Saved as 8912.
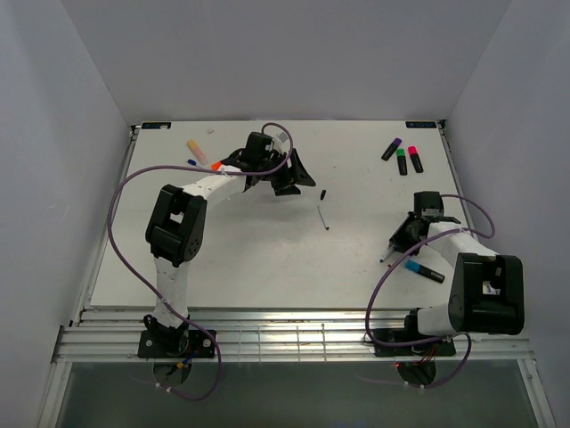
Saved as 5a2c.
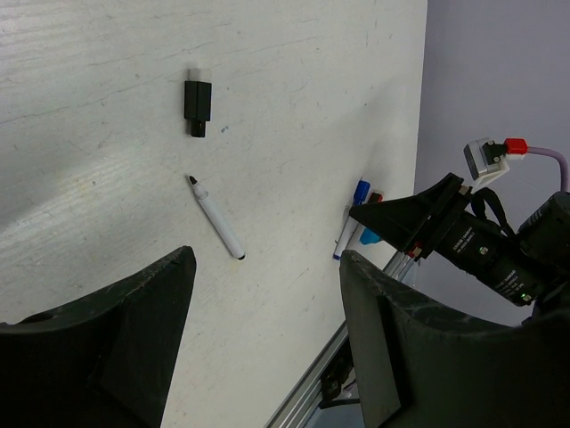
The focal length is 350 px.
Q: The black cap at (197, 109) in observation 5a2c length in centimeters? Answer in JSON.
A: {"value_cm": 3.3}
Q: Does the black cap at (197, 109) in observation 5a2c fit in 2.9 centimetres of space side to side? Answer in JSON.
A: {"value": true}
